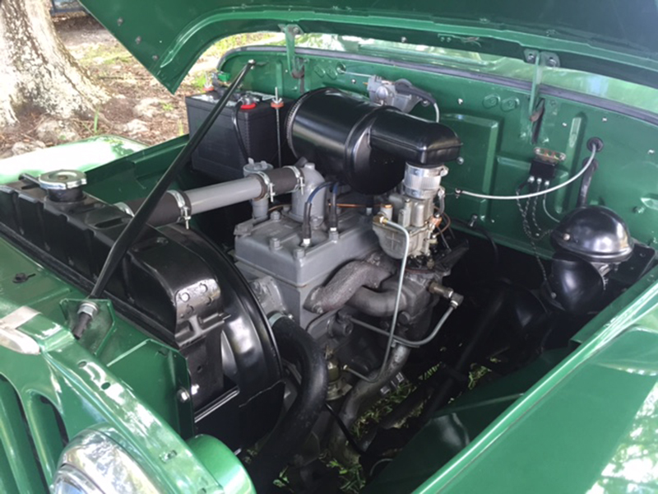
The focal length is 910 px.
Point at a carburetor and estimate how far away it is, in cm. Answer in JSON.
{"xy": [412, 211], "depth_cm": 172.4}
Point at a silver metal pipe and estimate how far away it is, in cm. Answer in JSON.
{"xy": [395, 309], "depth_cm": 176.7}
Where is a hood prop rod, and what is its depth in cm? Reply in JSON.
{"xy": [154, 201], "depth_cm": 148.3}
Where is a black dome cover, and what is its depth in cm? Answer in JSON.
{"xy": [594, 235], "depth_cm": 163.9}
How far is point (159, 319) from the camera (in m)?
1.44
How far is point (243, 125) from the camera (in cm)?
194.8
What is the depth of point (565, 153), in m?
1.76
